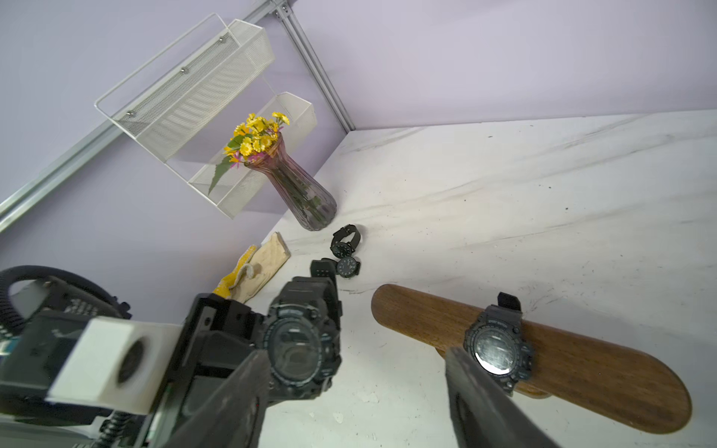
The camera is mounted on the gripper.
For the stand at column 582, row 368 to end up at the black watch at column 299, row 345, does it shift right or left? left
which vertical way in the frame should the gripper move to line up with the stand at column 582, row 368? down
